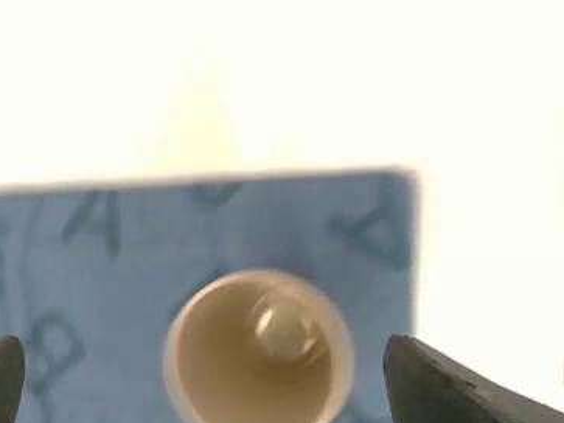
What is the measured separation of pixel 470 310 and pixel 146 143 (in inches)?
9.74

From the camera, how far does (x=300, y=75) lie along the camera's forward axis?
1.395ft

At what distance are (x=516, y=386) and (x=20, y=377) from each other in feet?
1.108

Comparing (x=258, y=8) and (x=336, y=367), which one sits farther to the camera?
(x=258, y=8)

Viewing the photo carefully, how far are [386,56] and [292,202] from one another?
0.371 ft

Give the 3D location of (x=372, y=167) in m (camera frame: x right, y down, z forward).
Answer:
(0.058, -0.028, 0.414)

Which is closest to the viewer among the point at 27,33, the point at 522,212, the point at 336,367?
the point at 336,367

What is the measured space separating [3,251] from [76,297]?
2.77 inches

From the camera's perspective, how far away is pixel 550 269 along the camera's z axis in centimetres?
39.5

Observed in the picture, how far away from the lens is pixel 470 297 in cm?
40.0

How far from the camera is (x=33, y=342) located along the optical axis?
437mm

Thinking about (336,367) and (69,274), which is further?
(69,274)

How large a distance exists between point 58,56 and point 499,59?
0.308 metres

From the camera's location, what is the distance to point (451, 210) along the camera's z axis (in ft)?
1.331

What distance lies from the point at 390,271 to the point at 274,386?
107 millimetres

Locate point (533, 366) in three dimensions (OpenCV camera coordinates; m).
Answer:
(0.158, 0.098, 0.392)

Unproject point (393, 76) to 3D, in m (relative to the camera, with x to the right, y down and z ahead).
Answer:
(0.072, -0.087, 0.417)

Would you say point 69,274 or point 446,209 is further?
point 69,274

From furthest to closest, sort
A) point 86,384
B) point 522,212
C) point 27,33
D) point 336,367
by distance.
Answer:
point 27,33 > point 86,384 > point 522,212 > point 336,367

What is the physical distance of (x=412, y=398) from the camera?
13.3 cm

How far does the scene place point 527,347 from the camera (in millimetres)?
394

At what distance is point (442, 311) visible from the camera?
0.402 meters

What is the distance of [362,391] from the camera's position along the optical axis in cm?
40.3
